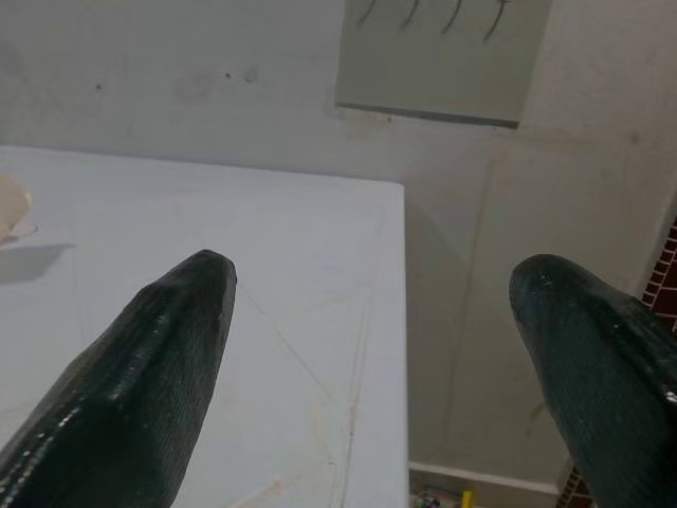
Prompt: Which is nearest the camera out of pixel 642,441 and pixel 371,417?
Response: pixel 642,441

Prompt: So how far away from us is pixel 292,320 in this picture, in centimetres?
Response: 31.4

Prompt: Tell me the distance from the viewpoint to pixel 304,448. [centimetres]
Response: 20.9

